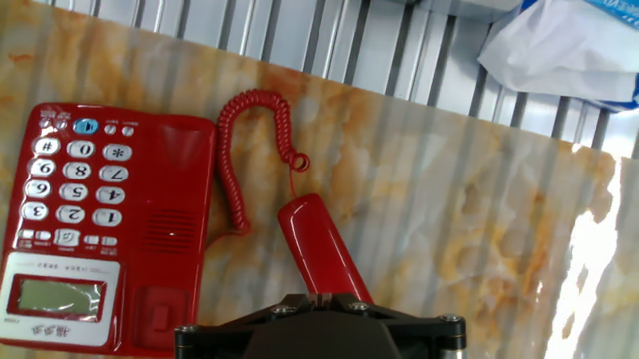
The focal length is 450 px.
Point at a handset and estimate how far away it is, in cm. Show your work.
Location: (324, 263)
Endpoints: (297, 269), (343, 245)
Span in pixels = sqrt((343 - 297)^2 + (269 - 245)^2) = 52 px
Physical span ≈ 4.6 cm
Distance = focal length * physical span / span in pixels = 450 * 4.6 / 52 = 39.8 cm
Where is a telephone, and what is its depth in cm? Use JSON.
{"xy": [105, 237], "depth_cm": 37.5}
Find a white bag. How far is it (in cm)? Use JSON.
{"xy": [564, 51], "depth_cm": 37.0}
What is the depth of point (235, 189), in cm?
40.8
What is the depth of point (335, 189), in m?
0.42
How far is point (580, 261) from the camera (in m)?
0.43
